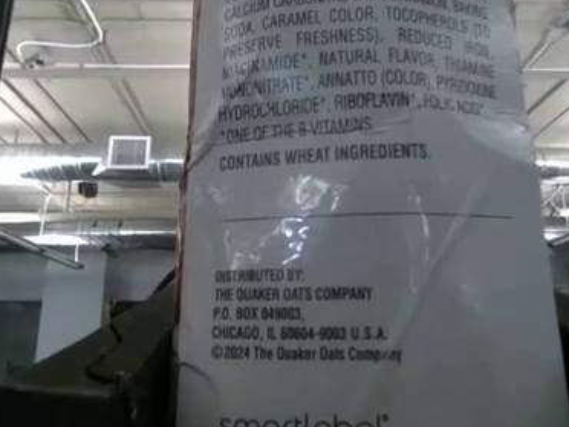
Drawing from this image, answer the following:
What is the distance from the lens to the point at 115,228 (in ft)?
16.545

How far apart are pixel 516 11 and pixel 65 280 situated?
4820 millimetres

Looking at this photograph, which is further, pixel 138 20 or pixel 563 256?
pixel 563 256

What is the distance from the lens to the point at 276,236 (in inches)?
2.69

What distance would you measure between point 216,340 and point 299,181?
2.5cm

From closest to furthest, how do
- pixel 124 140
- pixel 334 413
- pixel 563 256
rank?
pixel 334 413 → pixel 124 140 → pixel 563 256

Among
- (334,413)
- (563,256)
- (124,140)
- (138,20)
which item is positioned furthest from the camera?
(563,256)

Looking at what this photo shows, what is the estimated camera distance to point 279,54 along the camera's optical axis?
0.073m

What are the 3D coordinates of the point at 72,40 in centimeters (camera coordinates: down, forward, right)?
(-104.9, 294.9, -128.1)

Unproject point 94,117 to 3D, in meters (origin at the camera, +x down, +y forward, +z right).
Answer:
(-0.749, 3.802, -1.473)

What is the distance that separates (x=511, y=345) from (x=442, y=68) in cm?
4.1

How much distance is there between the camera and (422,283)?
65 millimetres

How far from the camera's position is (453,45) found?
0.242 ft

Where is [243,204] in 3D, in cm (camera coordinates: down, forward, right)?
(-0.1, 7.0, -0.6)

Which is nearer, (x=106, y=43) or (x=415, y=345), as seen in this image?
(x=415, y=345)

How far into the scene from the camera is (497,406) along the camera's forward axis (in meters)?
0.063

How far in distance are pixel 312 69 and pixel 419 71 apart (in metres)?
0.016

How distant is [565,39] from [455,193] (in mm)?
3462

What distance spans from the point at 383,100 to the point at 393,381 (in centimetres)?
3.8

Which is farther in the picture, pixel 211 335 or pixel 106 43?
pixel 106 43

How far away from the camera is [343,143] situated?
69mm

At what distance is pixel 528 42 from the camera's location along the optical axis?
9.586ft

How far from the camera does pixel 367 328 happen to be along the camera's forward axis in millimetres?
64
